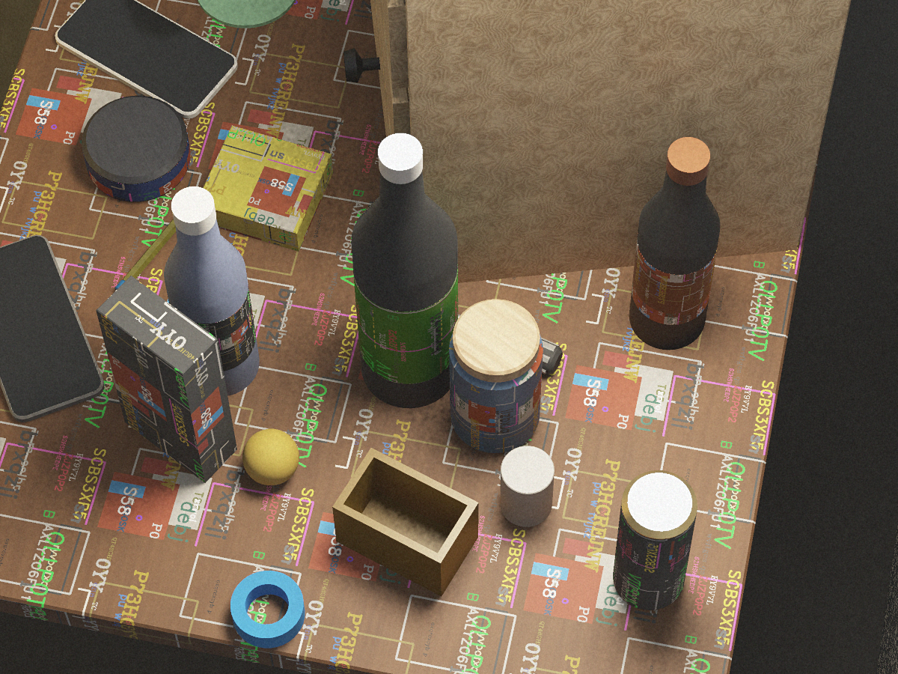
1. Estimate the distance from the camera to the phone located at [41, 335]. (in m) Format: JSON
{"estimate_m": 2.0}
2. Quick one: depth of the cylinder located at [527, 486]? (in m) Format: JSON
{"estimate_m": 1.9}
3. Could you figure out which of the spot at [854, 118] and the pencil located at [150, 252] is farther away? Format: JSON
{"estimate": "spot at [854, 118]"}
